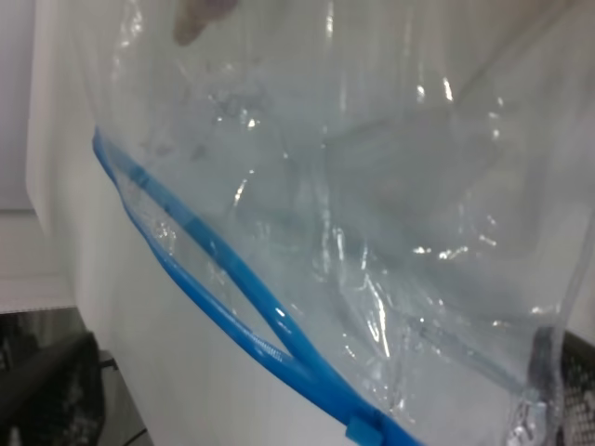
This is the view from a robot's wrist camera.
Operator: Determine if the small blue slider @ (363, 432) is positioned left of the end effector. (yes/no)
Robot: No
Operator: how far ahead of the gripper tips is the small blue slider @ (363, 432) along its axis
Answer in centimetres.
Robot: About 1.4 centimeters
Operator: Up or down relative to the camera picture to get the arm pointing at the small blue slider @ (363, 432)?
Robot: Down
